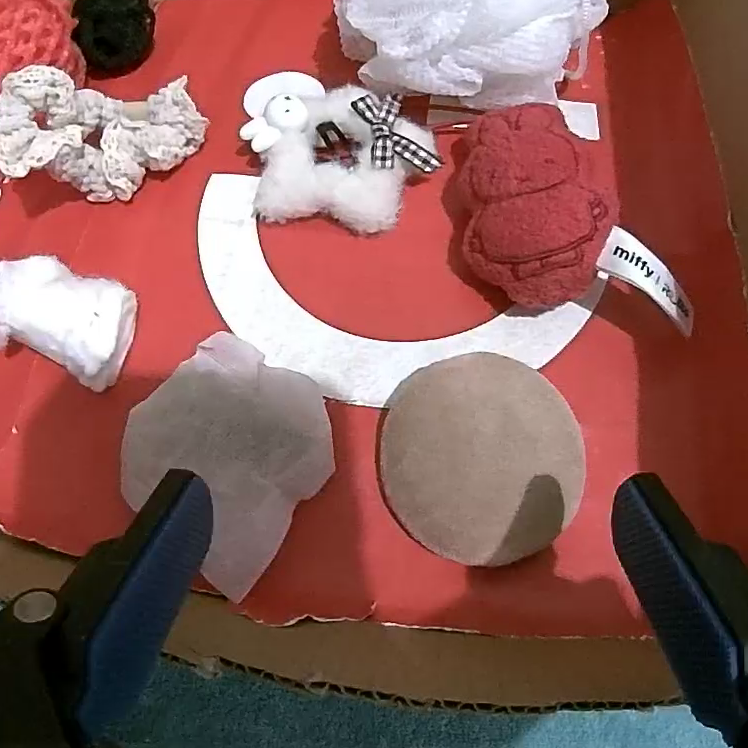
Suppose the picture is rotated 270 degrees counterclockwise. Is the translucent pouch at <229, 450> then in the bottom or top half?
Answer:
Top
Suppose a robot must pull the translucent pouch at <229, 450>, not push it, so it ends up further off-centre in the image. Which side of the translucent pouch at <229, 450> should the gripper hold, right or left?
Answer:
Left
